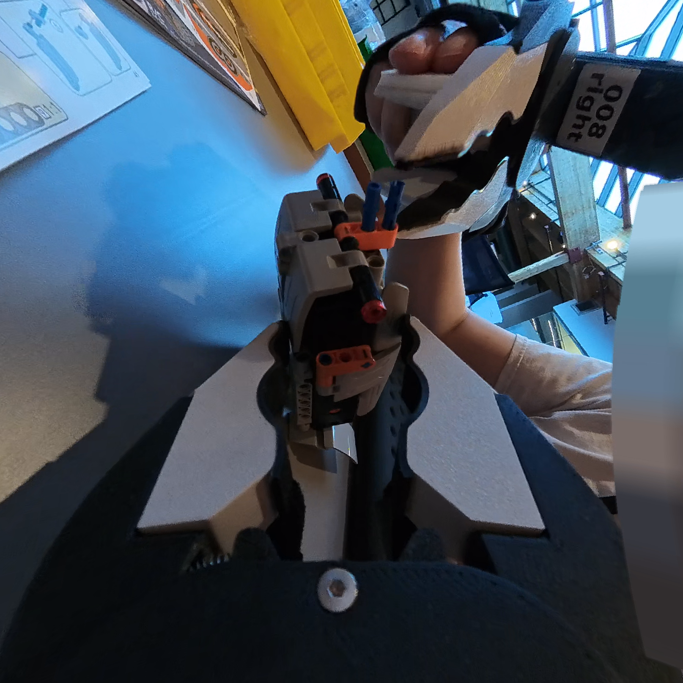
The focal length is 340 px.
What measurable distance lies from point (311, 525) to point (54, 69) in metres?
0.241

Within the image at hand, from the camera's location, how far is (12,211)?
0.114 meters

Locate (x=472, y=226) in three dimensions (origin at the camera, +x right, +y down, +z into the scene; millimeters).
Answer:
(69, -60, 181)

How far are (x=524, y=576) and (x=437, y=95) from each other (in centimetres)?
14.3

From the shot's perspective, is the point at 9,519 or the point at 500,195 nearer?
the point at 9,519

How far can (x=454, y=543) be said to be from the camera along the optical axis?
0.063 meters

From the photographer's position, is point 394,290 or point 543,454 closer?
point 543,454

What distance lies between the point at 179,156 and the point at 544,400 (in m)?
0.423

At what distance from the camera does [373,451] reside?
0.249 metres

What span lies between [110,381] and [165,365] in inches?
0.94

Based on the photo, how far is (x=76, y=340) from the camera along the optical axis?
4.57 inches

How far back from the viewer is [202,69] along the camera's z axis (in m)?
0.277

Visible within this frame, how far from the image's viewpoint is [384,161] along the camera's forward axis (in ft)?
2.873

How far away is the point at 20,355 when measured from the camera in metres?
0.101

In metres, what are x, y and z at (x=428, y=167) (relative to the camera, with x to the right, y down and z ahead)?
(0.048, -0.094, 0.188)

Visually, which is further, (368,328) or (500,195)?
(500,195)

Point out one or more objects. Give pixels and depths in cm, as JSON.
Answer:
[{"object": "grey table", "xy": [29, 386], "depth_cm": 10.0}, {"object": "orange connector", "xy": [366, 234], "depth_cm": 12.5}]

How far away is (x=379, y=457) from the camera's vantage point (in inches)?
9.77
